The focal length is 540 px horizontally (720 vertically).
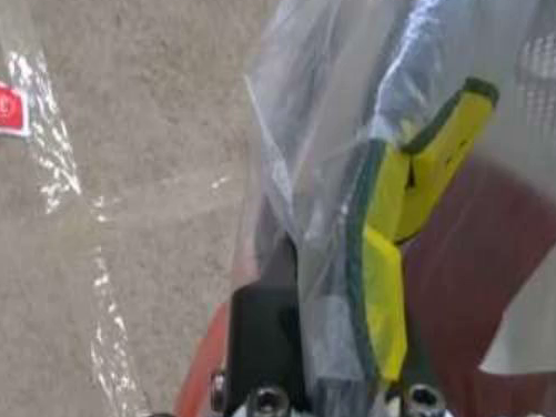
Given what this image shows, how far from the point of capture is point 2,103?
1.912 ft

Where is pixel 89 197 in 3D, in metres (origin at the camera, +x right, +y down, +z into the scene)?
(-0.200, -0.008, 0.577)

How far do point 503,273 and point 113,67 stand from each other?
0.551 metres

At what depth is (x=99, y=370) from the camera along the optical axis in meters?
0.506

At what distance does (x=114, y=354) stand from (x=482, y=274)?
0.395 m

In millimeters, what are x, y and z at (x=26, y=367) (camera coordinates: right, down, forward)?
(-229, 109, 481)

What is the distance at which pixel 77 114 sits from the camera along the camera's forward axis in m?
0.614

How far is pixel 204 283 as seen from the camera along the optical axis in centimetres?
58.9

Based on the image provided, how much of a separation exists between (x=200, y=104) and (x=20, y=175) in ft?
0.743

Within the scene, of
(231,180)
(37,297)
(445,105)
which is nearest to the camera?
(445,105)

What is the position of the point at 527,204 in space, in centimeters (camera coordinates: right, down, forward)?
(9.3, -0.1, 20.6)

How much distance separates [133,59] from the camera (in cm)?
67.9

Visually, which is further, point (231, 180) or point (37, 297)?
point (231, 180)

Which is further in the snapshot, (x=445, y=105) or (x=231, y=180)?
(x=231, y=180)

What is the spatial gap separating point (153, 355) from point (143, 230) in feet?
0.355

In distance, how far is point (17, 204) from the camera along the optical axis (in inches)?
21.32

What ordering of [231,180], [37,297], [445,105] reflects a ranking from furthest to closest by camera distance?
[231,180], [37,297], [445,105]

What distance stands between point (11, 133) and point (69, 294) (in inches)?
5.96

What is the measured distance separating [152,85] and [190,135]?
6.6 centimetres

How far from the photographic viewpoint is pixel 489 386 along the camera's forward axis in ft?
0.723

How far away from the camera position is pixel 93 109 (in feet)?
2.049

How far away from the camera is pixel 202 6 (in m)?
0.764
